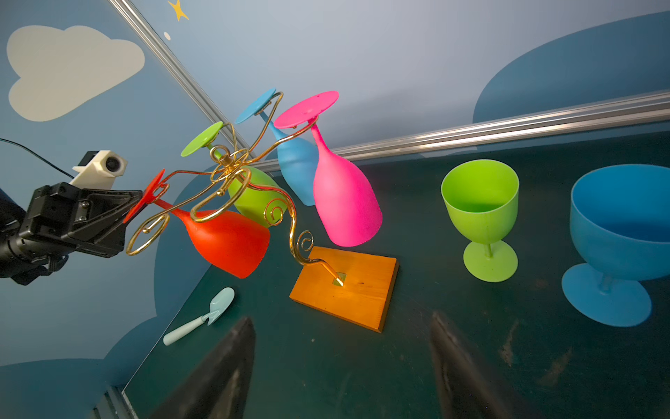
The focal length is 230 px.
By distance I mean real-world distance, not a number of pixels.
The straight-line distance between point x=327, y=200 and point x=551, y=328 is 32.1 centimetres.
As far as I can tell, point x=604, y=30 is 34.5 centimetres from the camera.
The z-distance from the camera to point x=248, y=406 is 41.4 centimetres.
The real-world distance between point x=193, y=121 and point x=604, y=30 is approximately 100.4 centimetres.
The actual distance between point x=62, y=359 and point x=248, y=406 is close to 53.2 centimetres.
